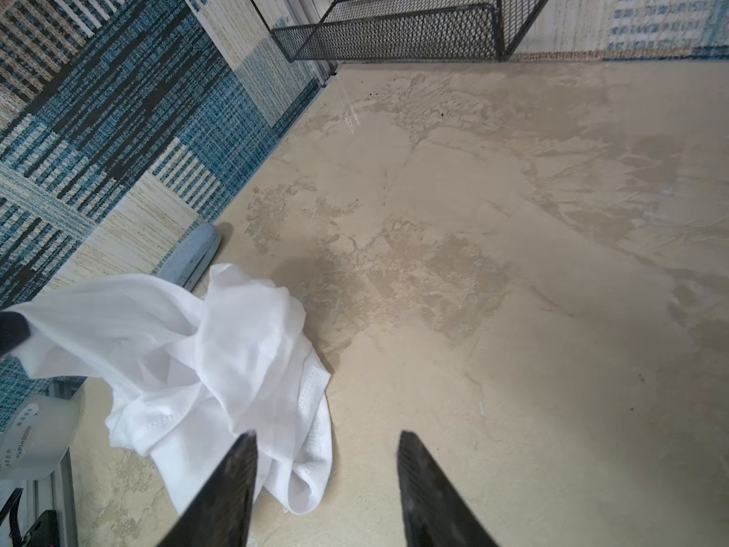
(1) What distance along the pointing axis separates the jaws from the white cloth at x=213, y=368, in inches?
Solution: around 4.2 in
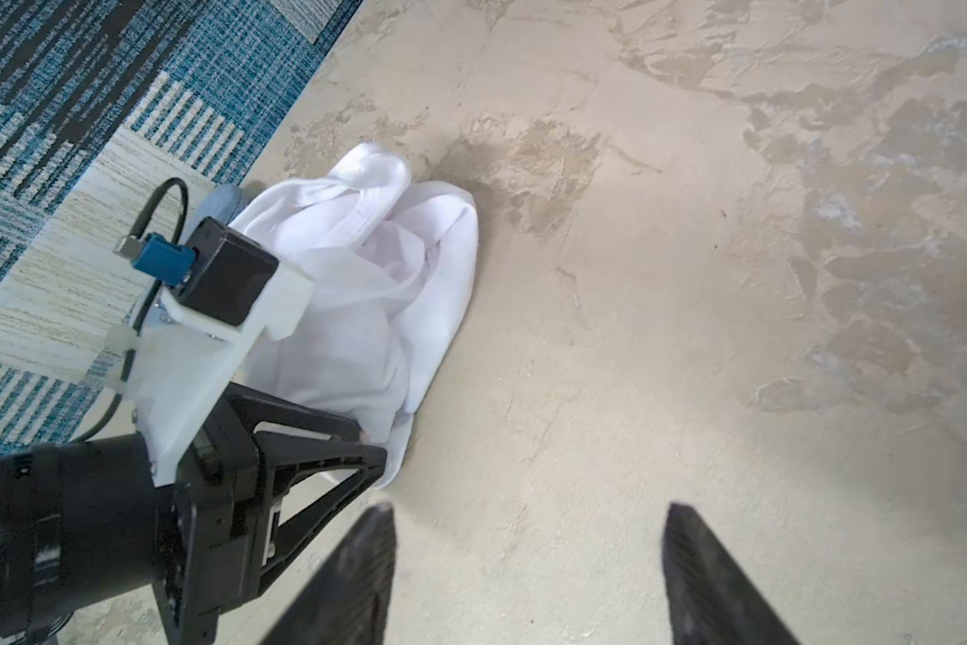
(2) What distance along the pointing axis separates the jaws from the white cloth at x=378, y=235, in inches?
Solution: around 8.9 in
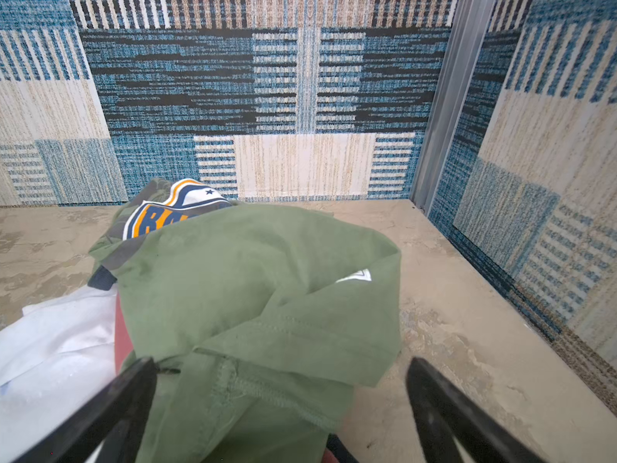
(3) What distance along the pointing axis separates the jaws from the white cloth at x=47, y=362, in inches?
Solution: around 2.3 in
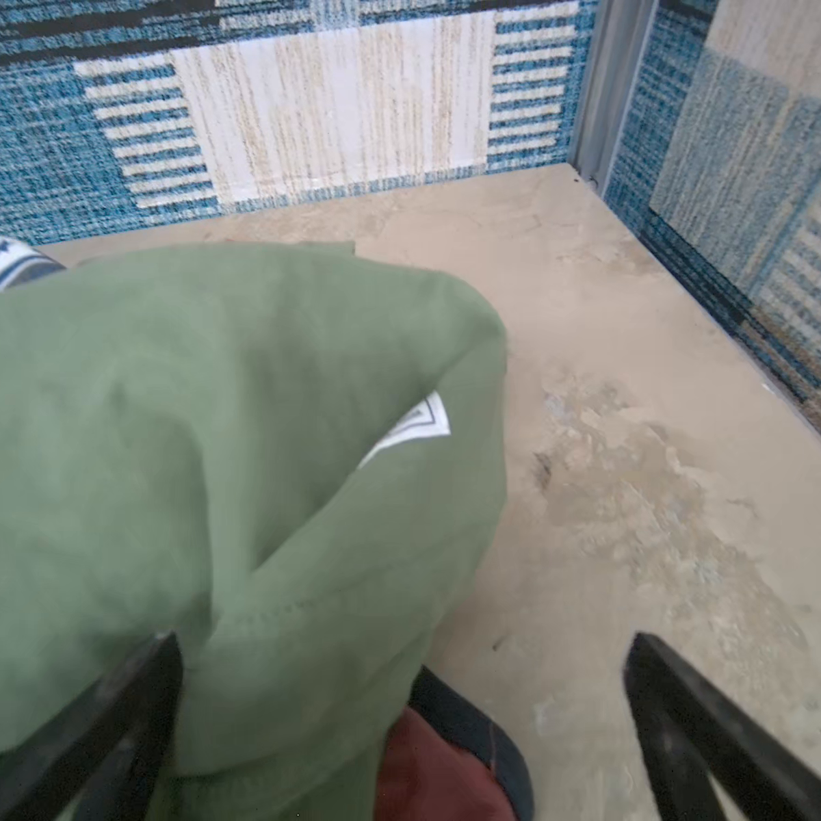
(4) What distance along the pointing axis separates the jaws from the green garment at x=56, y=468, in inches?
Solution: around 1.2 in
